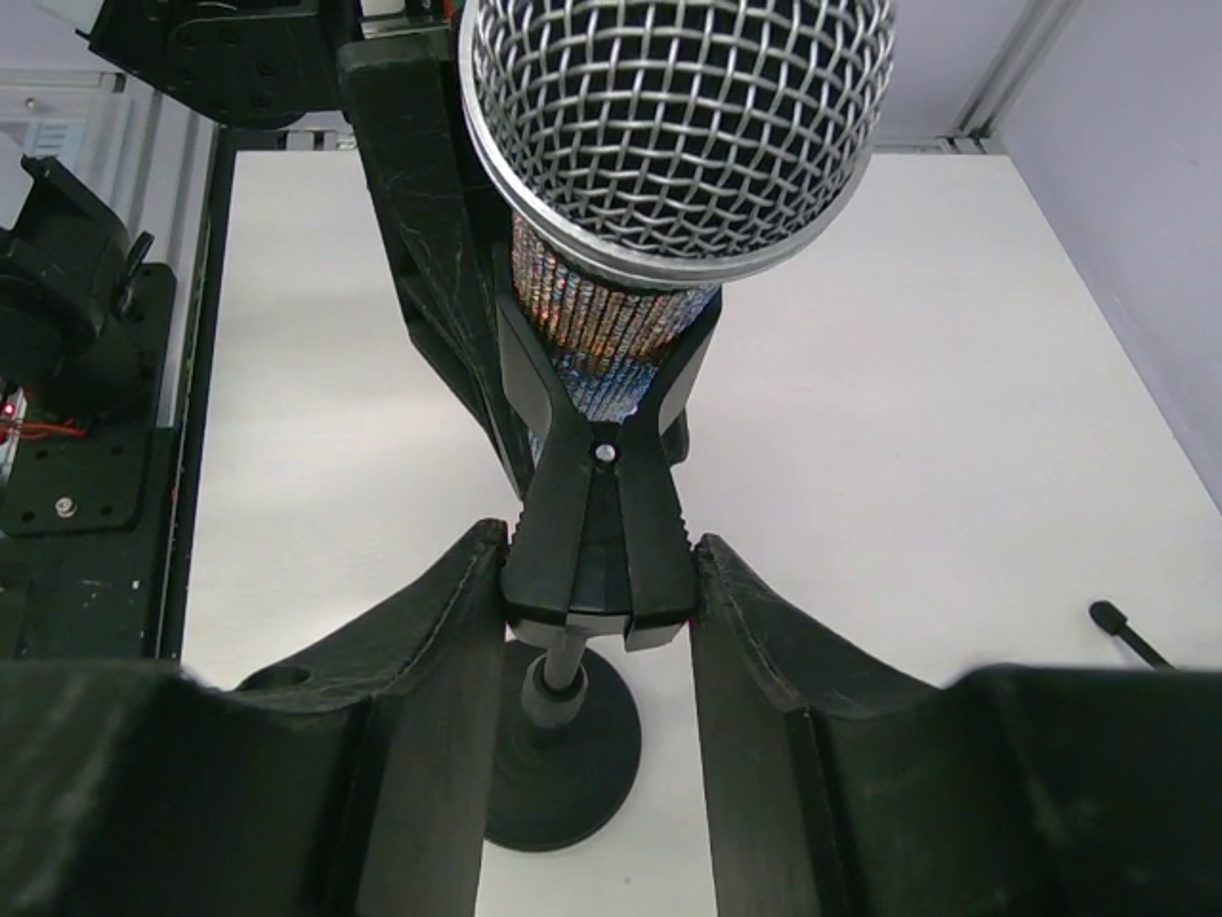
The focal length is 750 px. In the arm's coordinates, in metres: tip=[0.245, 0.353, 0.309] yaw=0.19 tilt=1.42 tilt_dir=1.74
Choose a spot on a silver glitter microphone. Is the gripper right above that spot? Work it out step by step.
Silver glitter microphone: at (673, 148)
Where the gripper would land: (599, 547)
Error right in the picture ≈ 0.000 m
Error up in the picture ≈ 0.025 m
Picture right, in the arm's axes = (cos(yaw), sin(yaw)) = (cos(0.19), sin(0.19)) = (0.982, 0.189)
Picture up, in the arm's axes = (-sin(yaw), cos(yaw)) = (-0.189, 0.982)
Move = error right · picture right + error up · picture up = 0.000 · (0.982, 0.189) + 0.025 · (-0.189, 0.982) = (-0.005, 0.025) m
Target = tip + move = (0.245, 0.353) + (-0.005, 0.025) = (0.240, 0.378) m
Distance to move = √((-0.005)² + 0.025²) = 0.025 m
Lined up (within 0.02 m)? 0.025 ≥ 0.02, so no
